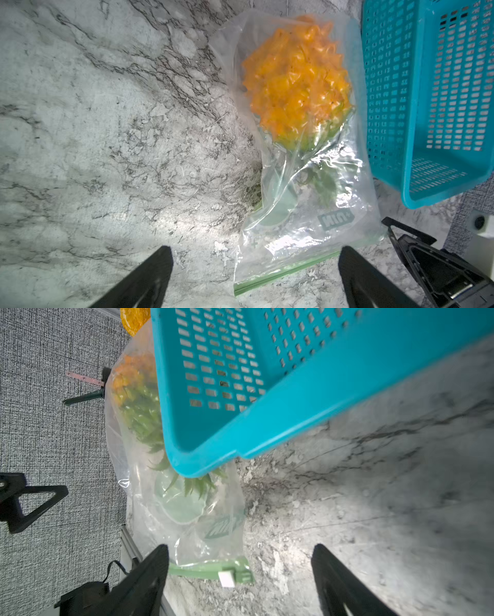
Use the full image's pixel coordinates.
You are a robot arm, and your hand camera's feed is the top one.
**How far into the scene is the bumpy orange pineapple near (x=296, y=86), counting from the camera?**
Roughly 163 millimeters.

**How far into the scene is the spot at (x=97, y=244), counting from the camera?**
Roughly 213 millimeters.

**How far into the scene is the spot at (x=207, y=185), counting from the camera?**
Roughly 249 millimeters.

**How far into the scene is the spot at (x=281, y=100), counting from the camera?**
Roughly 169 millimeters.

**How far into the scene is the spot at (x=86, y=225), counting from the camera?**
Roughly 206 millimeters.

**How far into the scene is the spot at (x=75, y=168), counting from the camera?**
Roughly 193 millimeters.

